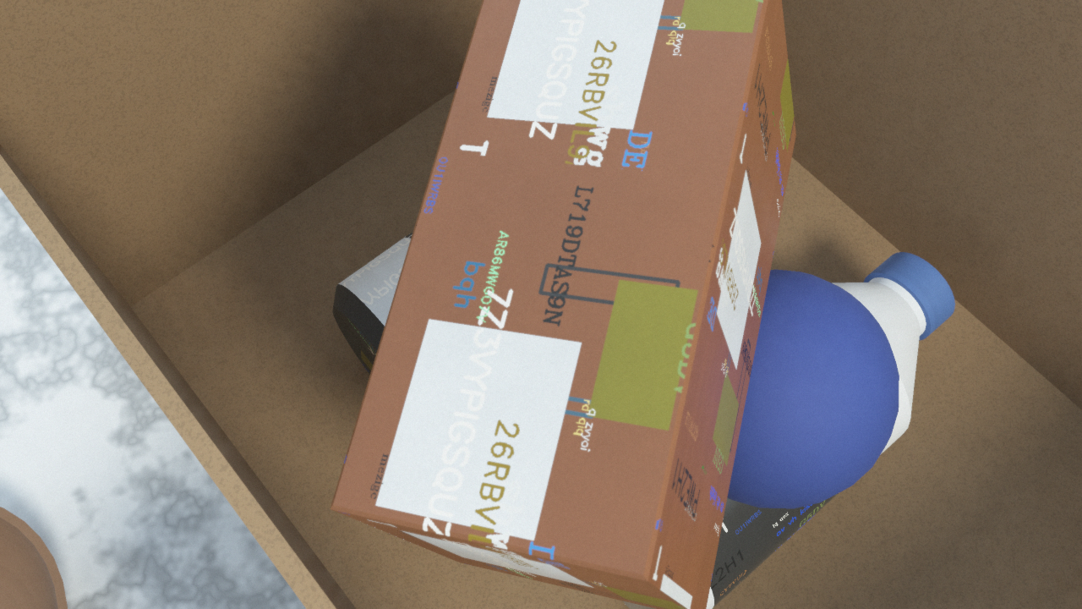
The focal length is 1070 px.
Tell me how far into the scene the ball located at x=813, y=396 sits, measured from the camera. (Unit: millimeters) Answer: 268
For the log: distance between the surface at x=796, y=477 and the ball located at x=813, y=396? (Unit: millimeters) Answer: 23
Does the surface at x=693, y=579 or the surface at x=416, y=106 sit farther from the camera? Answer: surface at x=416, y=106
Is the distance from the camera to the surface at x=979, y=565 smaller than the distance from the camera to the surface at x=390, y=235? Write 1 for yes and 0 for no. Answer: 1
